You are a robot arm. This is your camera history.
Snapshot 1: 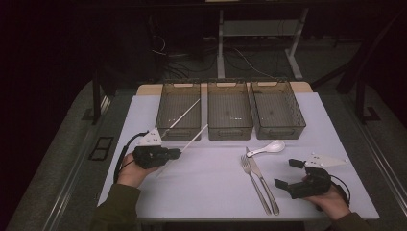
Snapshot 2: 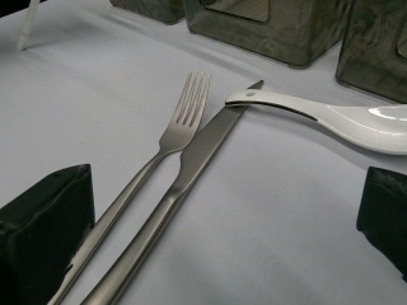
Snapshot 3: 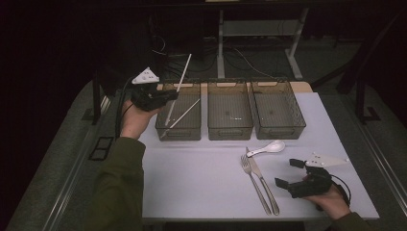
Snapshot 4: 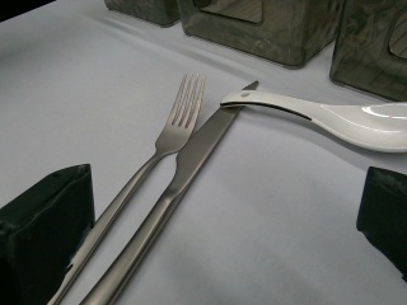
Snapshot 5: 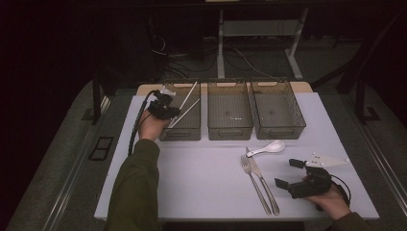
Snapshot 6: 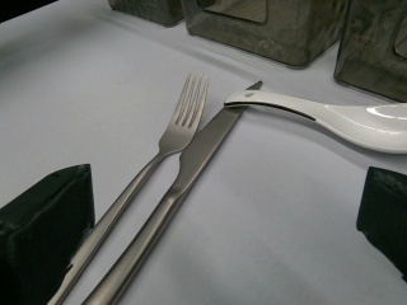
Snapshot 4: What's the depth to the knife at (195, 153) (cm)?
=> 18.2 centimeters.
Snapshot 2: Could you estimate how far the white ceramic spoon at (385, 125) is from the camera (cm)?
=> 16.3 centimeters.
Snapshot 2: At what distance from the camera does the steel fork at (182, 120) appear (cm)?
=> 20.6 centimeters.
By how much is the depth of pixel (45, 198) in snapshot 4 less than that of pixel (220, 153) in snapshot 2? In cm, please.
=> 12.0 centimeters.
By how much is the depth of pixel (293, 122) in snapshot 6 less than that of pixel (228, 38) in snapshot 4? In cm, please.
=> 7.2 centimeters.
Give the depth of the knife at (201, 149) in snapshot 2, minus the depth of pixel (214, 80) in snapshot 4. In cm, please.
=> -5.6 centimeters.
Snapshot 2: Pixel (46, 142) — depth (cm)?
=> 21.8 centimeters.
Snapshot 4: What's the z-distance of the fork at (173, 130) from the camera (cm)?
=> 20.1 centimeters.
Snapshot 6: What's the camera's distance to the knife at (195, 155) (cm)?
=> 18.1 centimeters.
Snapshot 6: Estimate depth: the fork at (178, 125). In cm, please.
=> 20.5 centimeters.
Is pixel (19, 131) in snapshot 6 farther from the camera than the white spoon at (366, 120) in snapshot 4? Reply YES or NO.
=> YES.
